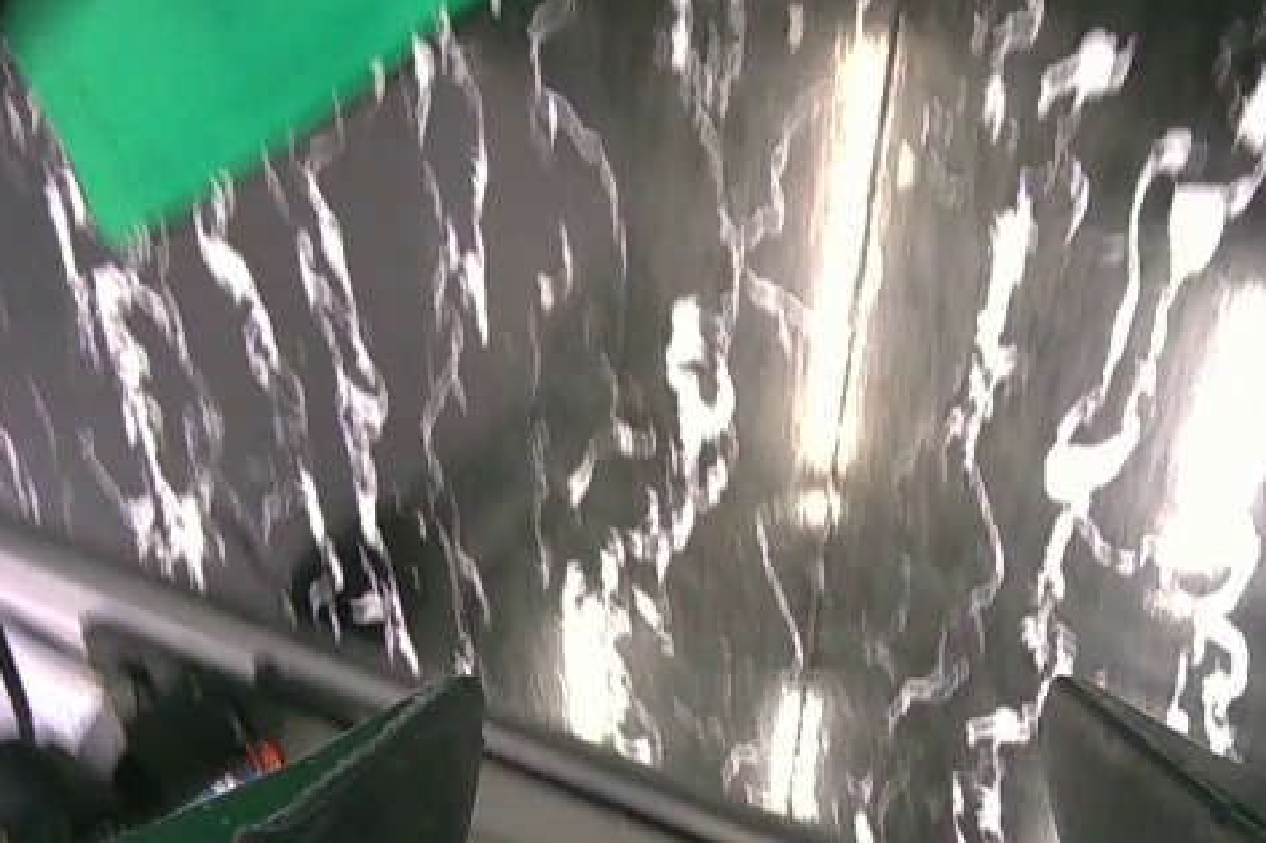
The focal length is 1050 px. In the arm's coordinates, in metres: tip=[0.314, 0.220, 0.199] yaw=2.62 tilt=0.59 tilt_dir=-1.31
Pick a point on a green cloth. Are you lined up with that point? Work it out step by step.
Green cloth: at (204, 30)
Where the gripper would land: (1046, 353)
Error right in the image ≈ -0.306 m
Error up in the image ≈ 0.088 m
Image right, in the arm's axes = (cos(yaw), sin(yaw)) = (cos(2.62), sin(2.62)) = (-0.867, 0.498)
Image up, in the arm's axes = (-sin(yaw), cos(yaw)) = (-0.498, -0.867)
Move = error right × image right + error up × image up = -0.306 × (-0.867, 0.498) + 0.088 × (-0.498, -0.867) = (0.221, -0.229) m
Target = tip + move = (0.314, 0.220) + (0.221, -0.229) = (0.535, -0.009) m
Length of the move = √(0.221² + (-0.229)²) = 0.318 m
Lined up (within 0.02 m)? 0.318 ≥ 0.02, so no
